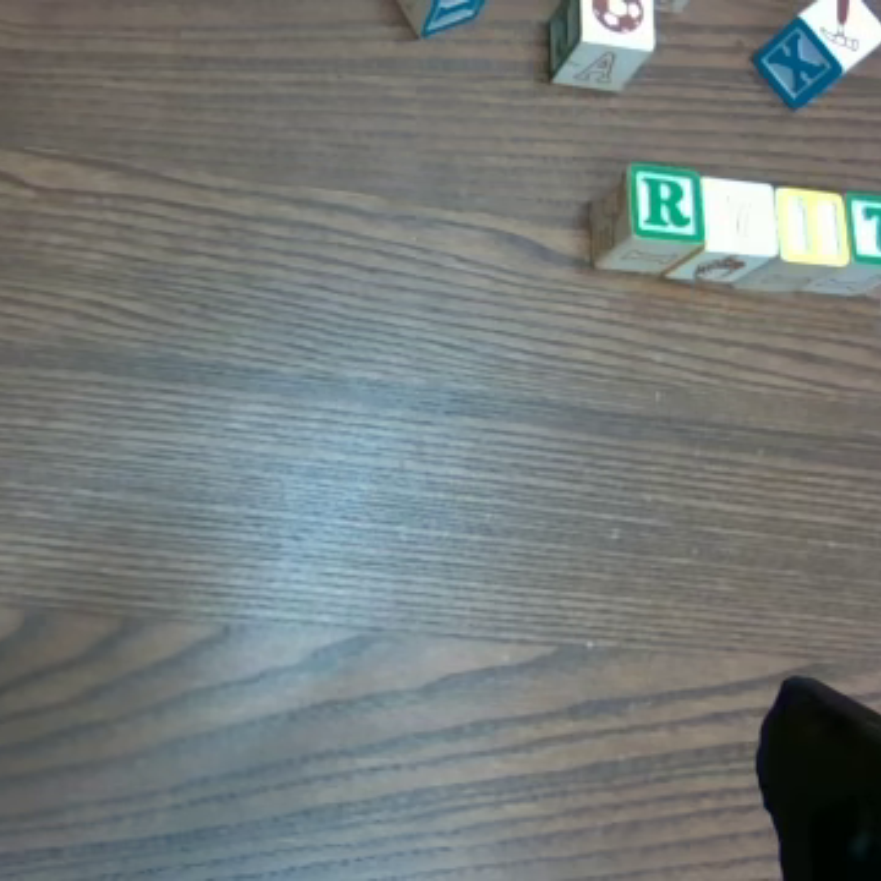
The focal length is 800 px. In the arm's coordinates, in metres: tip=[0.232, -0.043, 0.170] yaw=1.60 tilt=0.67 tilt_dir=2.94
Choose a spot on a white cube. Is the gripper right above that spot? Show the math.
White cube: at (613, 45)
Where the gripper would land: (241, 642)
Gap right in the image ≈ 0.133 m
Gap up in the image ≈ 0.222 m
Image right, in the arm's axes = (cos(yaw), sin(yaw)) = (cos(1.60), sin(1.60)) = (-0.029, 1.000)
Image up, in the arm's axes = (-sin(yaw), cos(yaw)) = (-1.000, -0.029)
Move = gap right × image right + gap up × image up = 0.133 × (-0.029, 1.000) + 0.222 × (-1.000, -0.029) = (-0.226, 0.127) m
Goal = tip + move = (0.232, -0.043) + (-0.226, 0.127) = (0.006, 0.084) m
Length of the move = √((-0.226)² + 0.127²) = 0.259 m
Lined up (within 0.02 m)? 0.259 ≥ 0.02, so no
